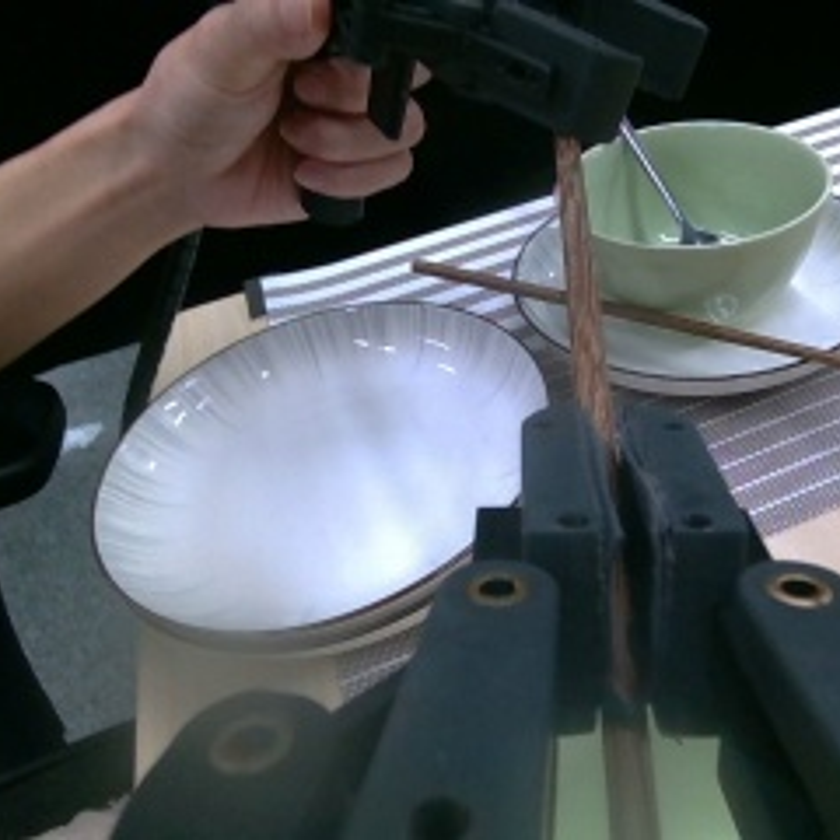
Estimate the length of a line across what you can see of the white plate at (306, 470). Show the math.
Actual span ≈ 17.6 cm
Opposite edges: (112, 583), (538, 370)
Span in pixels = sqrt((538 - 112)^2 + (583 - 370)^2) = 476 px
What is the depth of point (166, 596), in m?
0.27
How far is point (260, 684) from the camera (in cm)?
27.1
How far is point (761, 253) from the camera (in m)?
0.30
